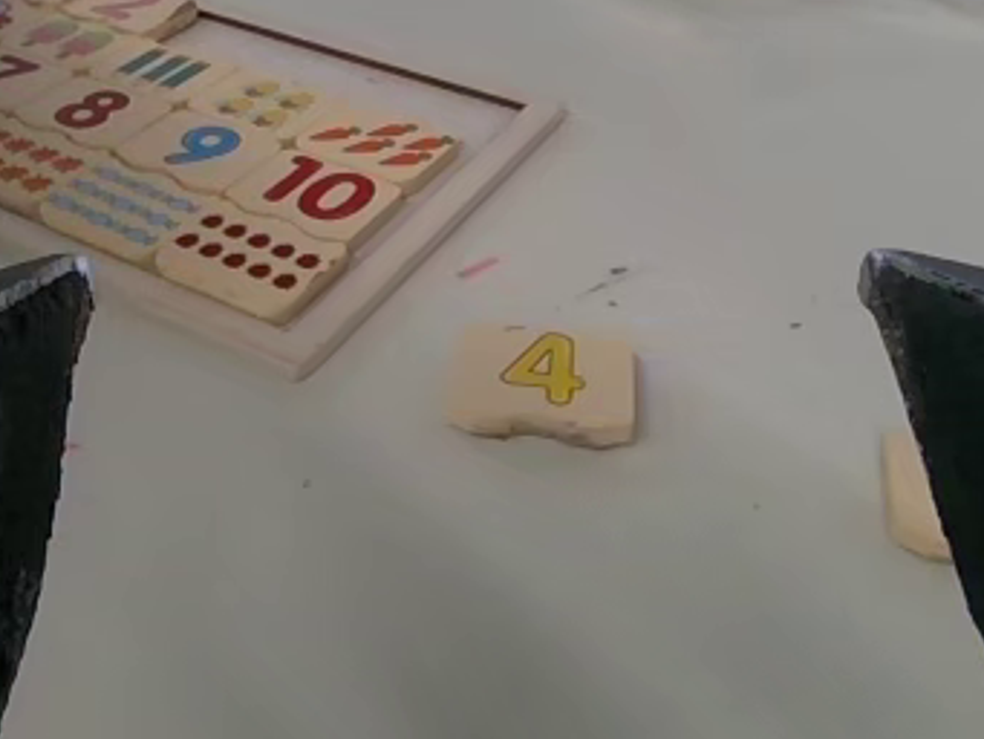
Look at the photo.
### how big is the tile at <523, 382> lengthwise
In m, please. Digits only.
0.036

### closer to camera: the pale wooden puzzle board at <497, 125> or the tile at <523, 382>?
tile

